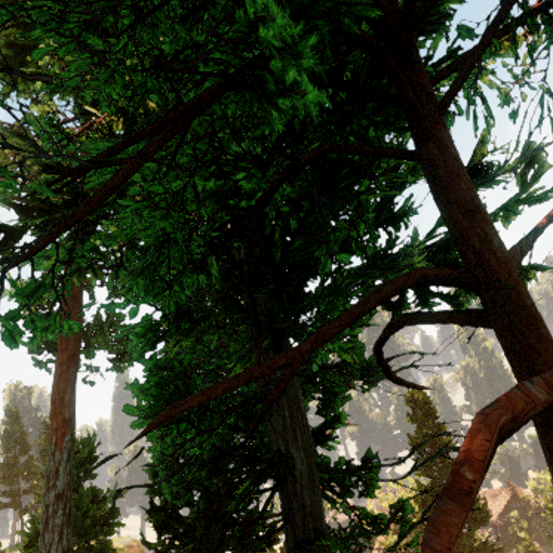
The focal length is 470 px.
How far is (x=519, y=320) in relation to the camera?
394 cm

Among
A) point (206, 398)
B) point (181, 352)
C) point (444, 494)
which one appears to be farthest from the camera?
point (181, 352)

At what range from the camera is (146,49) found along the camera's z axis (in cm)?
677

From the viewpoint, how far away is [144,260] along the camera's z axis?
435cm

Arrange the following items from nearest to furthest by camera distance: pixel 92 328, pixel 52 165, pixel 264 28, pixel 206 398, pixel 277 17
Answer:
1. pixel 277 17
2. pixel 264 28
3. pixel 206 398
4. pixel 52 165
5. pixel 92 328

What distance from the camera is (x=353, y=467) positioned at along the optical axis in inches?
538

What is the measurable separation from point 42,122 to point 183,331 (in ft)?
15.8

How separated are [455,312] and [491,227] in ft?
2.74

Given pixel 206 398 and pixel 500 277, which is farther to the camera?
pixel 500 277

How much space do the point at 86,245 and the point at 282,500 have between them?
11.2 meters

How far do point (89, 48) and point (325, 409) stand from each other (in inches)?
719

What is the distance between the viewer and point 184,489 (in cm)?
1944

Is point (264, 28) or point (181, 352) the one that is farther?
point (181, 352)

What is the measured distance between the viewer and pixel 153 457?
58.4ft

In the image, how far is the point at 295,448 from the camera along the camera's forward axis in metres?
13.2

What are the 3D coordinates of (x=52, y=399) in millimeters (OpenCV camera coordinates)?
(-11509, 6432, 23941)

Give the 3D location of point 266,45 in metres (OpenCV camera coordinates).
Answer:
(-0.05, -1.21, 2.68)

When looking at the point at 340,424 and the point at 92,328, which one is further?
the point at 92,328

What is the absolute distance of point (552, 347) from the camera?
385 cm

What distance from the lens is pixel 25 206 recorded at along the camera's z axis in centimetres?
1959

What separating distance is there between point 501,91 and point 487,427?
6.50m

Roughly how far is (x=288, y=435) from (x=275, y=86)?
39.4ft

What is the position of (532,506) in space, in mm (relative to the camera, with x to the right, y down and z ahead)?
(36166, 32549, 63397)
